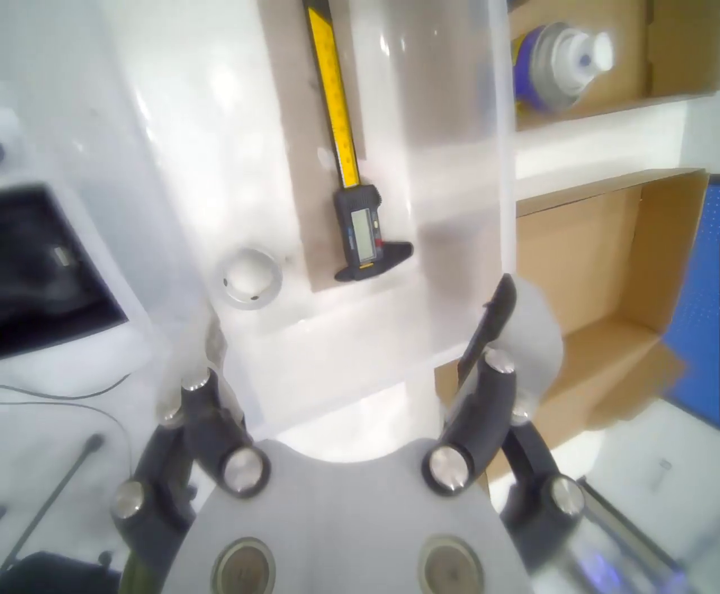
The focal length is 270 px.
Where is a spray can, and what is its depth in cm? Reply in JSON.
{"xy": [557, 66], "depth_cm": 11.7}
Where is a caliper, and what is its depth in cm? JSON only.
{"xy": [352, 185], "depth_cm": 20.1}
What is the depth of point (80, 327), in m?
0.54
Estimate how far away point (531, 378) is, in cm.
7.9
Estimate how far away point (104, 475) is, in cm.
100.7
